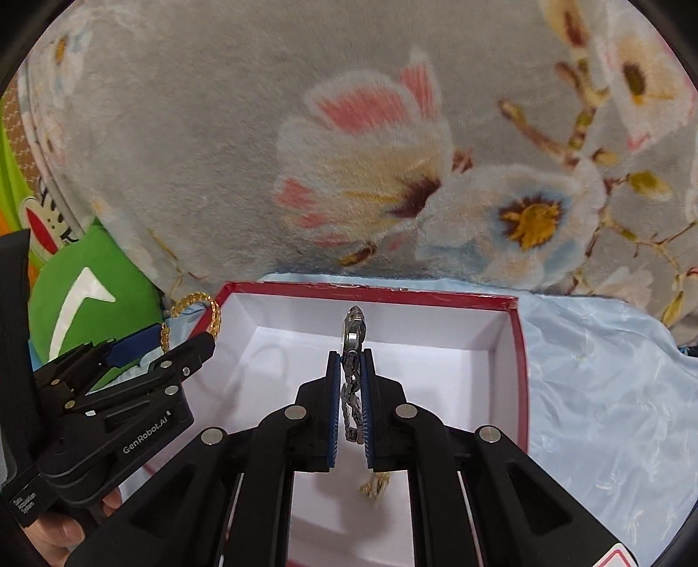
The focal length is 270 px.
Q: Compared with the green dial at column 352, row 336, is the point at column 344, row 276 closer to the camera? Answer in JSON.
A: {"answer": false}
Q: Tell me the distance from the camera to the point at column 343, row 114. [cm] Answer in JSON.
A: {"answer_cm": 17.7}
Q: what is distance of the point at column 315, row 504 to the camera
[cm] Answer in JSON.
A: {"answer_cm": 19.9}
